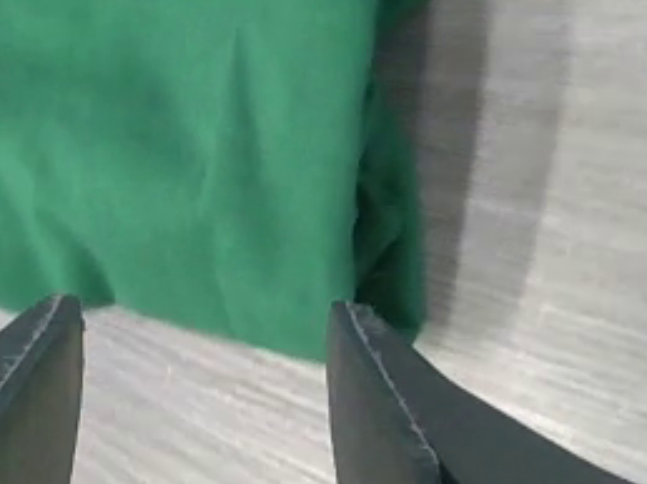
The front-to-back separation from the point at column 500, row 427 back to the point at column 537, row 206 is 14 cm.
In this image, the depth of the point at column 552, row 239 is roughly 24 cm.
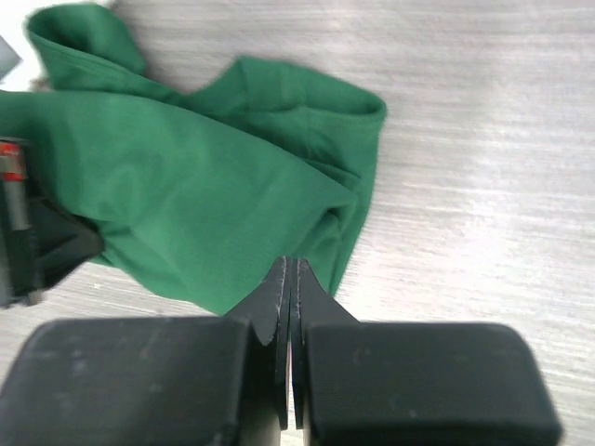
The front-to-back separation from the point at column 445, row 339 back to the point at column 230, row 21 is 21 cm.
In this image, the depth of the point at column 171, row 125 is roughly 22 cm.
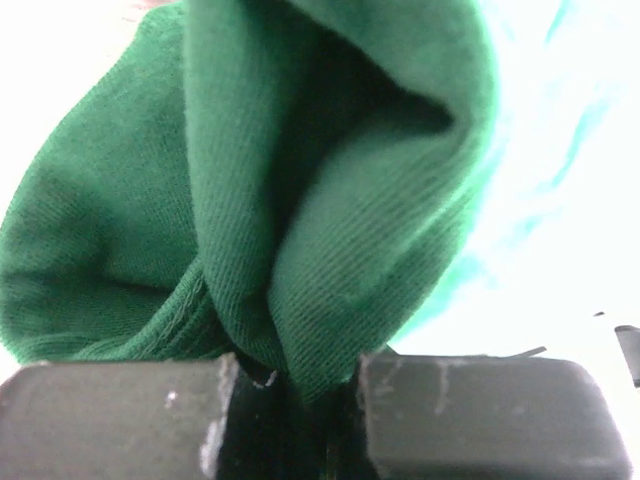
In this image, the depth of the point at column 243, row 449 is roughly 4 cm.
